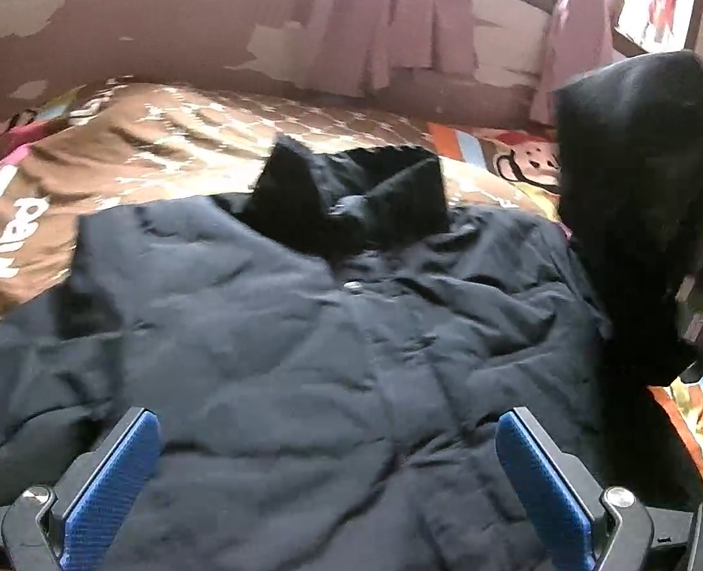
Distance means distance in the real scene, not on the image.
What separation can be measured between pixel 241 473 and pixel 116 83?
2.592 ft

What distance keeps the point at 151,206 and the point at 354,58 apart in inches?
30.64

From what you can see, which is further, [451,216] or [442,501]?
[451,216]

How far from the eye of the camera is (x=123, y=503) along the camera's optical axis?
0.078 metres

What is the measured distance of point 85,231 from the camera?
0.858 ft

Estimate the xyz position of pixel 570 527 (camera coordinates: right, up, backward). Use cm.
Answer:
(4.7, -5.0, -6.3)

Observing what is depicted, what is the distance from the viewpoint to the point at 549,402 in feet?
0.924

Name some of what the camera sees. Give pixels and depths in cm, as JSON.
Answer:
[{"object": "dark navy padded jacket", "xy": [309, 364], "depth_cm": 24.7}]

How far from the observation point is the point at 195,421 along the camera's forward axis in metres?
0.185

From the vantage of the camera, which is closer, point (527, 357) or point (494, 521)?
point (494, 521)

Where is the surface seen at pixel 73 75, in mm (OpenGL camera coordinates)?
(-705, 554, -746)

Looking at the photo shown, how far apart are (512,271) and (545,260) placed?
4.5 cm

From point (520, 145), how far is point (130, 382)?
102.6 cm

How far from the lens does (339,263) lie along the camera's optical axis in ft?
1.123

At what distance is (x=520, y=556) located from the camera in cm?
19.1

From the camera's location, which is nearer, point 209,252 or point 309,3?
point 209,252

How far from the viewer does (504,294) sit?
0.353 meters

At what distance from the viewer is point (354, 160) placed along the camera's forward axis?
0.428 metres
